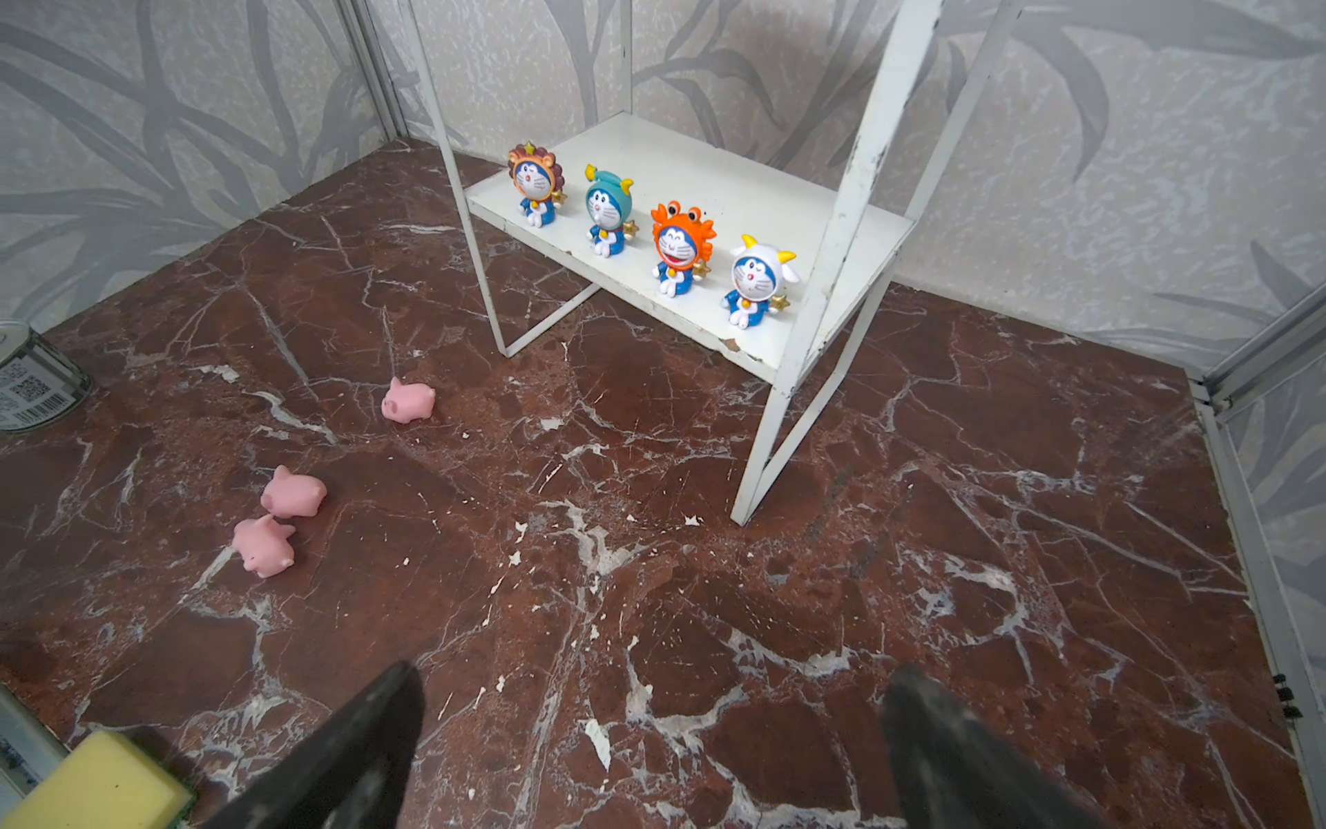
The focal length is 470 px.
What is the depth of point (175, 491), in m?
0.39
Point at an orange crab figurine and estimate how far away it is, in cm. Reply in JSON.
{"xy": [684, 231], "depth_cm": 26.6}
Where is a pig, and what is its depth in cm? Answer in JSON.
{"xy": [292, 496], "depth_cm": 36.8}
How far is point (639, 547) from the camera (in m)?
0.37
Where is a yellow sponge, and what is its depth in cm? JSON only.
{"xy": [108, 789], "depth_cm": 25.8}
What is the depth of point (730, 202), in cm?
36.3
